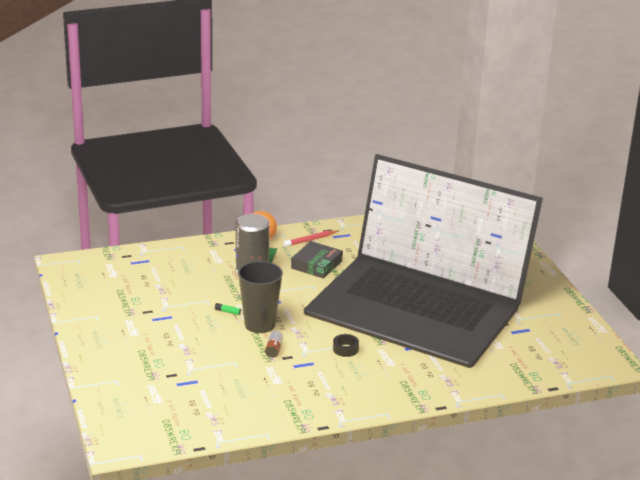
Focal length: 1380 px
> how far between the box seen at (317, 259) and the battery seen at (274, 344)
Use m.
0.31 meters
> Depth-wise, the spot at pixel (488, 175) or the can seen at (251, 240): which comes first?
the can seen at (251, 240)
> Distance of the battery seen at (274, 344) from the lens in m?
2.47 meters
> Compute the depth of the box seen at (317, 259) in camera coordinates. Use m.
2.73 meters
